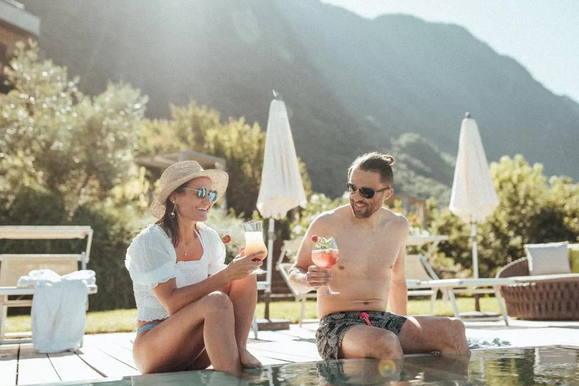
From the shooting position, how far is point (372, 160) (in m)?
3.14

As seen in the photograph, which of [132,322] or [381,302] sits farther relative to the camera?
[132,322]

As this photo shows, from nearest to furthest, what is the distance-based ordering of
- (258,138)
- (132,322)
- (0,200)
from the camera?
(132,322) < (0,200) < (258,138)

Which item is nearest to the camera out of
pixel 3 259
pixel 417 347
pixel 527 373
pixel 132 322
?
pixel 527 373

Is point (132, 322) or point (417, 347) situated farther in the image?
point (132, 322)

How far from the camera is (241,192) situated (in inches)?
1087

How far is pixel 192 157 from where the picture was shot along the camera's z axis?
23.8m

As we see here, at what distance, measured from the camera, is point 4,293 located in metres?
5.24

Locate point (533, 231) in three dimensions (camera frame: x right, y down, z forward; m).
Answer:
(5.69, 0.90, 14.26)

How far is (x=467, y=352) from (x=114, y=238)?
10.2 meters

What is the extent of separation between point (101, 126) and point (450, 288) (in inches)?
475

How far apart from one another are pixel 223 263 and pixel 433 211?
1835 cm

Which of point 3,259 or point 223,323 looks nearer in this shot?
point 223,323

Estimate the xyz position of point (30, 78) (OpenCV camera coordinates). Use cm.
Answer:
(-790, -349, 1890)

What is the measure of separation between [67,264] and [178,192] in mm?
4017

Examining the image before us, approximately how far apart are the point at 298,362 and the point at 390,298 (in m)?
0.68

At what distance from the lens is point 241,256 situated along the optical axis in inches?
107

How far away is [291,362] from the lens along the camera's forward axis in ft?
11.1

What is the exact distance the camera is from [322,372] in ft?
8.27

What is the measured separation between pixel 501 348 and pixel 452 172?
153 feet

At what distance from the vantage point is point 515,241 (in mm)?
14384

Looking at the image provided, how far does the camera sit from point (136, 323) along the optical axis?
293 centimetres

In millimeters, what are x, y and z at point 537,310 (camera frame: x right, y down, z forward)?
(3171, 1499, 7806)
